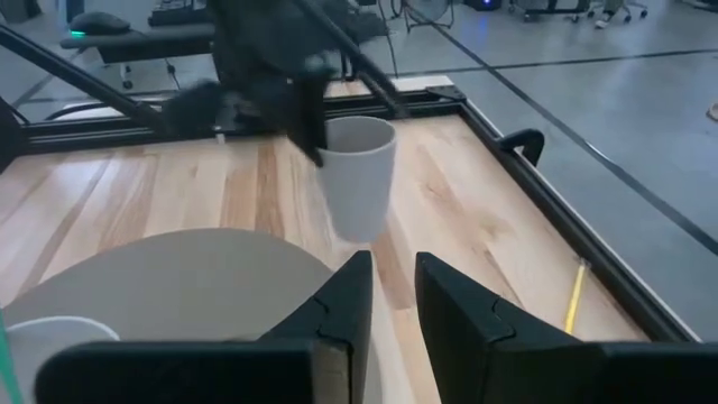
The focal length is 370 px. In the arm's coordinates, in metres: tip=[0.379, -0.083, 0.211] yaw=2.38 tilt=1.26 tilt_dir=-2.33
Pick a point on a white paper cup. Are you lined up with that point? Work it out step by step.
White paper cup: pixel (359, 181)
Where the gripper would land if lowered straight down: below the image
Offset right in the image: about -0.012 m
Offset up in the image: about 0.199 m
Image right, in the arm's axes = (cos(yaw), sin(yaw)) = (cos(2.38), sin(2.38)) = (-0.724, 0.690)
Image up, in the arm's axes = (-sin(yaw), cos(yaw)) = (-0.690, -0.724)
Move = offset right * image right + offset up * image up = -0.012 * (-0.724, 0.690) + 0.199 * (-0.690, -0.724) = (-0.129, -0.152) m
Target = tip + move = (0.379, -0.083) + (-0.129, -0.152) = (0.250, -0.235) m
Distance to move = sqrt((-0.129)^2 + (-0.152)^2) = 0.199 m
Lined up (within 0.02 m)? 0.199 >= 0.02, so no
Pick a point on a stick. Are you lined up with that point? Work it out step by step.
Stick: pixel (574, 296)
Where the gripper would land if lowered straight down: below the image
Offset right in the image: about 0.201 m
Offset up in the image: about 0.150 m
Image right, in the arm's axes = (cos(yaw), sin(yaw)) = (cos(2.38), sin(2.38)) = (-0.724, 0.690)
Image up, in the arm's axes = (-sin(yaw), cos(yaw)) = (-0.690, -0.724)
Move = offset right * image right + offset up * image up = 0.201 * (-0.724, 0.690) + 0.150 * (-0.690, -0.724) = (-0.249, 0.030) m
Target = tip + move = (0.379, -0.083) + (-0.249, 0.030) = (0.130, -0.053) m
Distance to move = sqrt((-0.249)^2 + 0.030^2) = 0.251 m
Lined up (within 0.02 m)? 0.251 >= 0.02, so no
